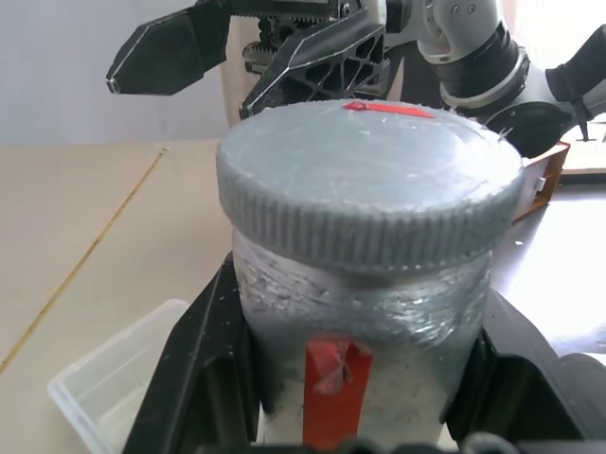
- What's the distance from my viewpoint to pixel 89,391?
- Depth: 0.234 meters.
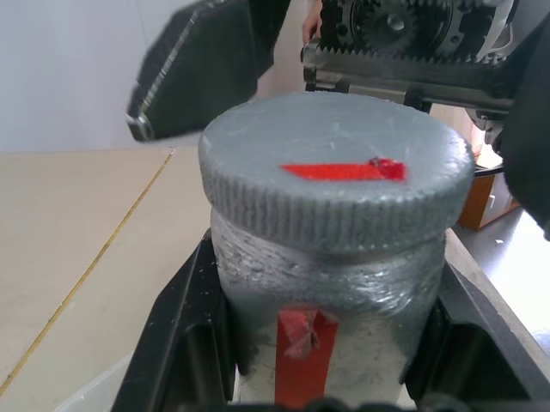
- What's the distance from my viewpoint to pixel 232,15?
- Depth: 0.076 meters.
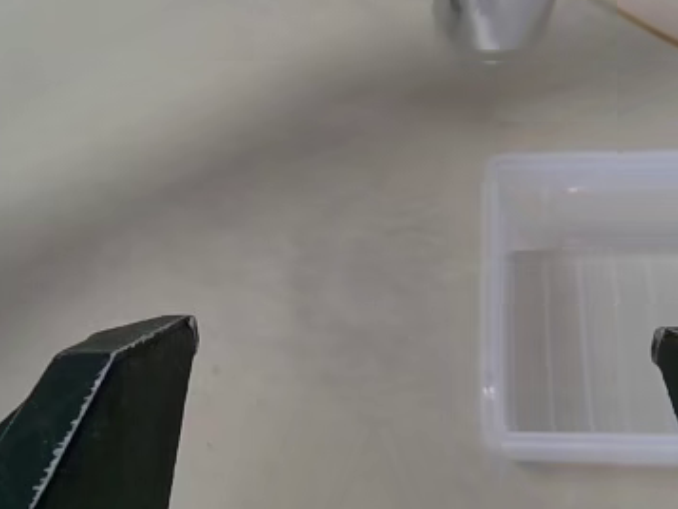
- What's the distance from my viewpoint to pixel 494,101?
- Depth: 0.344 meters.
